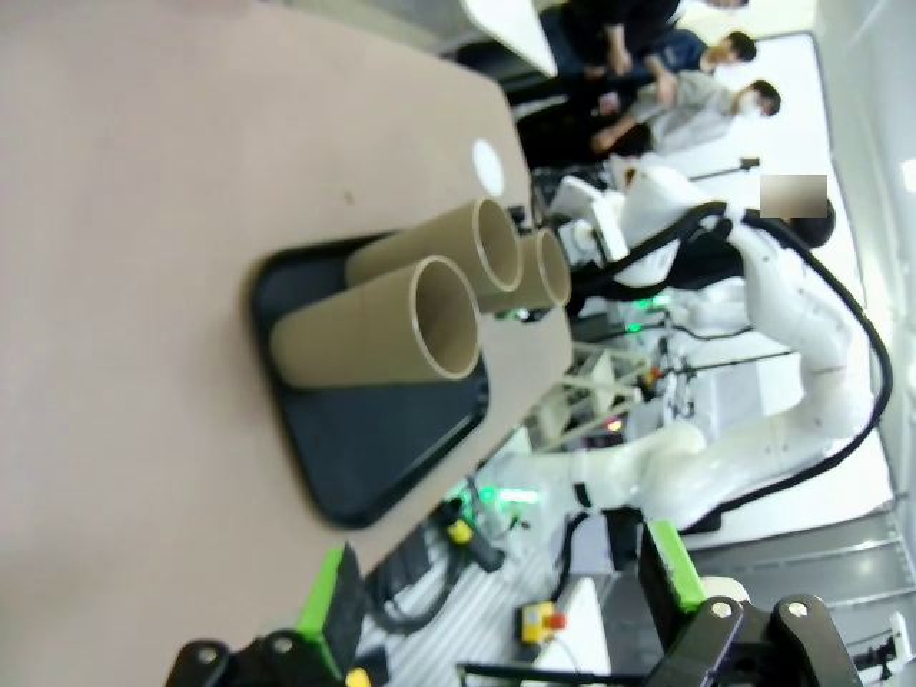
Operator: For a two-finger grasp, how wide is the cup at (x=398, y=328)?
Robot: Best guess: 7.6 cm.
